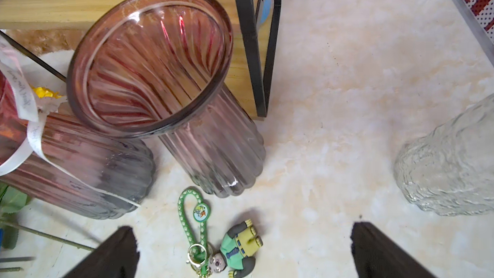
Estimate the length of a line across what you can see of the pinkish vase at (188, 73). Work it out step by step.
Physical size: about 7.4 cm
Endpoints: (155, 134), (224, 11)
Size in the image = sqrt((224 - 155)^2 + (134 - 11)^2) = 141 px
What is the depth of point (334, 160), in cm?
29.7
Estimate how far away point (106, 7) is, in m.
0.216
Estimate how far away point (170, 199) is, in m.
0.309
